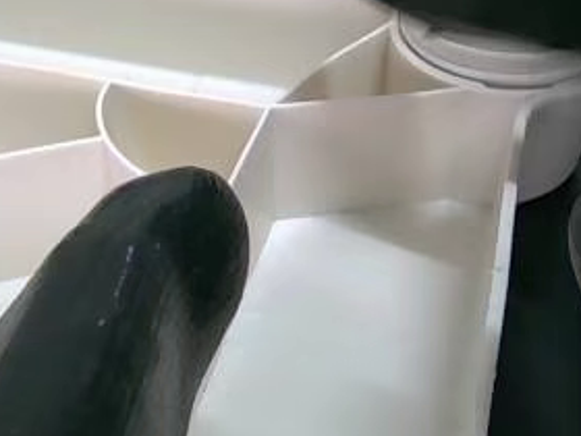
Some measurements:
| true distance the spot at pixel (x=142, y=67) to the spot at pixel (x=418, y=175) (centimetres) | 8.2 |
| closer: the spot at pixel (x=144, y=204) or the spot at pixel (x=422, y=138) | spot at pixel (x=144, y=204) |
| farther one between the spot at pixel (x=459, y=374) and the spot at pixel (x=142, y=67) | spot at pixel (x=142, y=67) |
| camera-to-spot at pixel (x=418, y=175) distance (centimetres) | 20.3 |
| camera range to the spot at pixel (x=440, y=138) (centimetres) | 19.8 |
